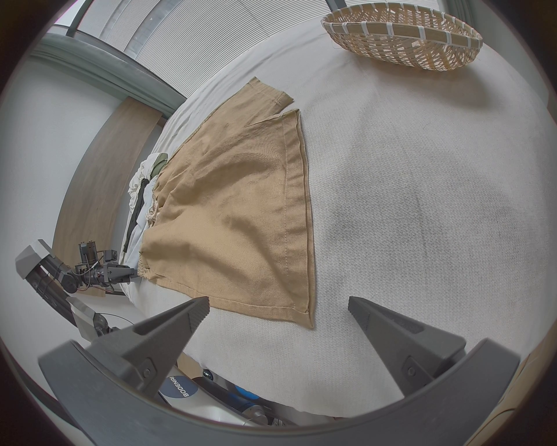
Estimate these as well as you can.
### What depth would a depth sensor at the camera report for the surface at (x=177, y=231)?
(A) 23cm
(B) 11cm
A

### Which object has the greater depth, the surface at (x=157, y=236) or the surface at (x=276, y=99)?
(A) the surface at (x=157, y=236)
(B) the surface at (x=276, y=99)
A

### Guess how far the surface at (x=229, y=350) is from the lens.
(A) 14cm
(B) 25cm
A

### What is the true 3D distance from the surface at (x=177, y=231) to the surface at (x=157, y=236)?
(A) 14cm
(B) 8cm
B

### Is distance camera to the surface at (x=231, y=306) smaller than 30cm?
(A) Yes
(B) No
A

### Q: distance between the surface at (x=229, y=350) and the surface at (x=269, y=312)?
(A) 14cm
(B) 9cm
B

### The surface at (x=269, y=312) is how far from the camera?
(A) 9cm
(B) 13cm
B

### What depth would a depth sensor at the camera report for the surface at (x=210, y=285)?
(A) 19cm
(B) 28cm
A

